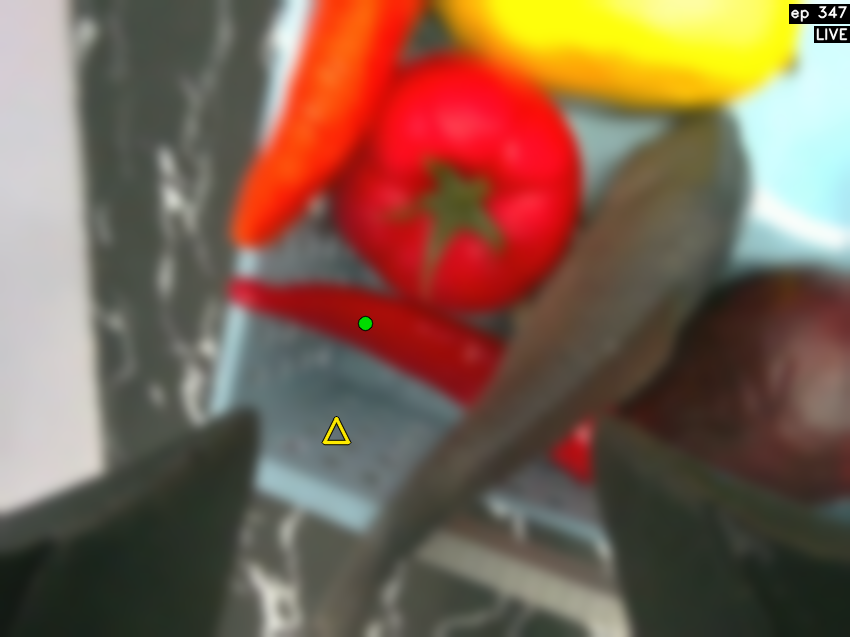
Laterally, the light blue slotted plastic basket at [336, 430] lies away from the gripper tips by 1.2 inches left.
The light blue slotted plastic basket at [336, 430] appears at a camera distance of 8.7 inches.
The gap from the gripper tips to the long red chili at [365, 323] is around 2.3 inches.
